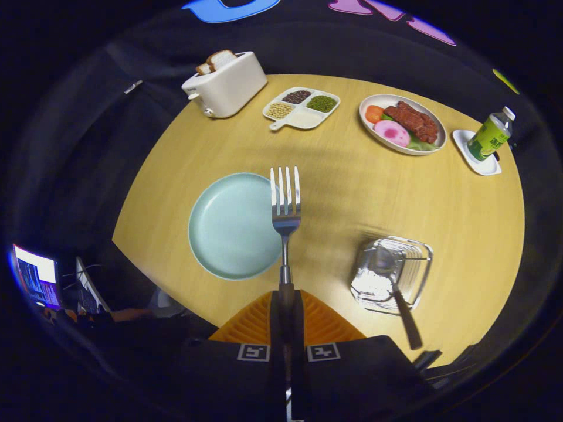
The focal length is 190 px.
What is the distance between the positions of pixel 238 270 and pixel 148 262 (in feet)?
0.899

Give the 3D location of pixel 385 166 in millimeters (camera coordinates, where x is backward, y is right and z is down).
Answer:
(-318, 195, -98)

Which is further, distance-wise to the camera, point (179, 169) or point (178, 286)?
point (179, 169)

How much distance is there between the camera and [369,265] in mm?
232

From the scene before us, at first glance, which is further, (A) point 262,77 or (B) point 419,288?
(A) point 262,77

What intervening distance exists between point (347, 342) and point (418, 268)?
10.37 inches

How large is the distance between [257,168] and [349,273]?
28.7cm

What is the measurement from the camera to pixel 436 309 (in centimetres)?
20.3

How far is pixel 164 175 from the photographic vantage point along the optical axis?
463 millimetres

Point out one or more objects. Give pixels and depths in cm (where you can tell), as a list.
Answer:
- spoon (398, 293)
- pale blue plate (228, 228): 35.2 cm
- lit screen (36, 275)
- silver fork (285, 205)
- white toaster (225, 85): 36.5 cm
- green bottle (488, 136)

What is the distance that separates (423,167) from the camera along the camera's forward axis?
0.295m

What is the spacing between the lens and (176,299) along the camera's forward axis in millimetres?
337

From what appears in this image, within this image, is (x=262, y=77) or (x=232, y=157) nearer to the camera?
(x=232, y=157)

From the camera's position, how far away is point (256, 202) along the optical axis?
13.86 inches

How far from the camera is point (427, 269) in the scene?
0.237m

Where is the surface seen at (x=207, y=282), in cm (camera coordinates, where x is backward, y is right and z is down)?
(-33.1, -14.5, 15.8)

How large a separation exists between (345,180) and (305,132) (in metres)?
0.159

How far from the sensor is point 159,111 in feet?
2.292
